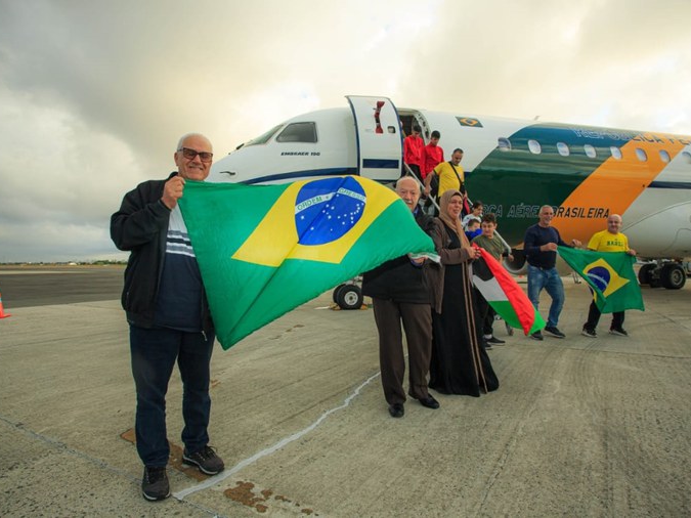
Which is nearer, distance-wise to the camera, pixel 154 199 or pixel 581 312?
pixel 154 199

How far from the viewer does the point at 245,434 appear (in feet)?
8.57

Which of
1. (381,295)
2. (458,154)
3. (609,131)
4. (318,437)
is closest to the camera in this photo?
(318,437)

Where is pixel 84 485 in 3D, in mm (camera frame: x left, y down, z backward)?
(1358, 1178, -2017)

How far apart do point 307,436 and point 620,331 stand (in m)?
5.49

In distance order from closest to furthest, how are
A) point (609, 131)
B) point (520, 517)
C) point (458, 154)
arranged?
point (520, 517), point (458, 154), point (609, 131)

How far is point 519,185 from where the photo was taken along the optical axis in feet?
28.5

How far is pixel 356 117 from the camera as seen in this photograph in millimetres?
7728

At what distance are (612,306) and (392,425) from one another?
4824mm

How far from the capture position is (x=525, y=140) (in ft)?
29.5

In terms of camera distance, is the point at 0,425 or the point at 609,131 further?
the point at 609,131

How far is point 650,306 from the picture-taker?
904 cm

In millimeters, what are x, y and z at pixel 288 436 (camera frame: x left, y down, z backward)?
(380, 1172, -2575)

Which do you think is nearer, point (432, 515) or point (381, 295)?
point (432, 515)

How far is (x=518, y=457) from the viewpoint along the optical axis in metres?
2.32

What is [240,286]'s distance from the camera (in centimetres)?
220

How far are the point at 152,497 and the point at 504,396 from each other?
272cm

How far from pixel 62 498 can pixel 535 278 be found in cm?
599

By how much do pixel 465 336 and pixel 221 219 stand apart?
7.80 feet

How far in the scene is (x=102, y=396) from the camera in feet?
10.8

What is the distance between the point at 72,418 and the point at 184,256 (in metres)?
1.77

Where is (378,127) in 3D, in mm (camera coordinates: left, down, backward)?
(-642, -2598, -7705)

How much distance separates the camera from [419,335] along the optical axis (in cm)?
317
